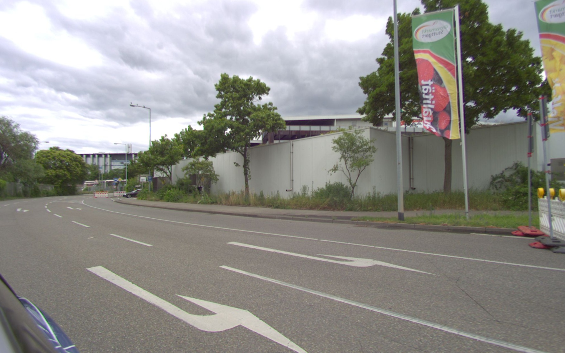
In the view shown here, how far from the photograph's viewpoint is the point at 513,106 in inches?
599

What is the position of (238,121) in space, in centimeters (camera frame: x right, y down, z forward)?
(-339, -451, 2523)

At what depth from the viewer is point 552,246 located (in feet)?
21.3

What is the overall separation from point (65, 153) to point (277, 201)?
83517 millimetres

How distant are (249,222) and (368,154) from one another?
315 inches

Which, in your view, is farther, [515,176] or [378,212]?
[515,176]

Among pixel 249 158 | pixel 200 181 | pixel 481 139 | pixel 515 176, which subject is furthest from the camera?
pixel 200 181

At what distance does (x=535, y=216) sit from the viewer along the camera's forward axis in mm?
9878

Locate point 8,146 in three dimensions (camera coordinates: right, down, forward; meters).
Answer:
(-46.66, -4.81, 50.90)

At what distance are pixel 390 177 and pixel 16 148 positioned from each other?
67.5 metres

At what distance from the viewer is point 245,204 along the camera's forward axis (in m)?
20.2

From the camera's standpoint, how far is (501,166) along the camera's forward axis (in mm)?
16075

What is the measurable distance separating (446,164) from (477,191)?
196cm

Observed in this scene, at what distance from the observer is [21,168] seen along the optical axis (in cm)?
5277

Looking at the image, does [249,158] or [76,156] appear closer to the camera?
[249,158]

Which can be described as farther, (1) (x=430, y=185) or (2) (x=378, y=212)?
(1) (x=430, y=185)

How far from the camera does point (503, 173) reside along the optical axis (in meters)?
15.9

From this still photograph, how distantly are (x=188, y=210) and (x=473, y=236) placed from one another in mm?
16182

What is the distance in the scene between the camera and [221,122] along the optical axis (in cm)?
1992

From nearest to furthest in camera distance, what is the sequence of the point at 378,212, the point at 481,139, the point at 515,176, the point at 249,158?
the point at 378,212, the point at 515,176, the point at 481,139, the point at 249,158

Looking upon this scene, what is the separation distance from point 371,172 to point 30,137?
219 ft

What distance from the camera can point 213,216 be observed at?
15.9 metres

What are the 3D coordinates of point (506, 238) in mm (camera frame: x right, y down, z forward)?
(5949, 1600, 7659)
